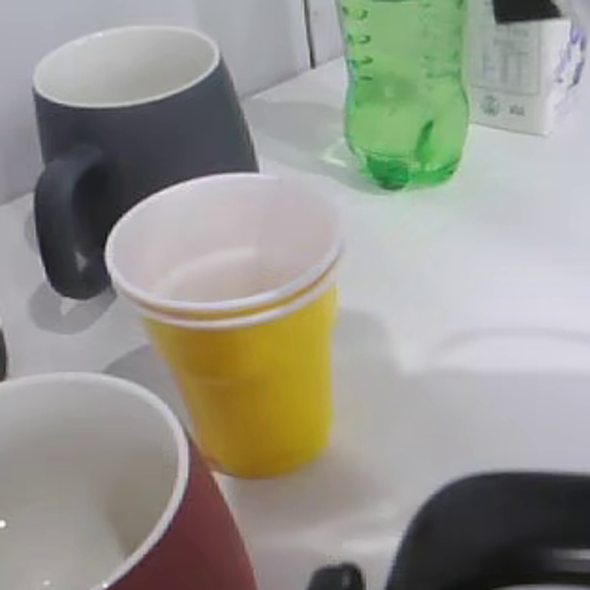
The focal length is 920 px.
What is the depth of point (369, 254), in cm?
40.8
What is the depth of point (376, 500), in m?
0.304
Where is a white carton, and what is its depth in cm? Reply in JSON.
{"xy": [532, 53], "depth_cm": 44.7}
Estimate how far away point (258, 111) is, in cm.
51.5
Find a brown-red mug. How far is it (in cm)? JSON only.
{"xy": [51, 589], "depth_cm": 26.5}
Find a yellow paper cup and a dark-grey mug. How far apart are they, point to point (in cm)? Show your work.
Yellow paper cup: pixel (232, 316), depth ≈ 26.0 cm
Dark-grey mug: pixel (130, 126), depth ≈ 35.0 cm
Offset in the image plane ≈ 9.4 cm
Depth offset = 35.0 - 26.0 = 9.0 cm
Straight-line distance = √(offset in the image plane² + depth offset²) = √(9.4² + 9.0²) = 13.0 cm
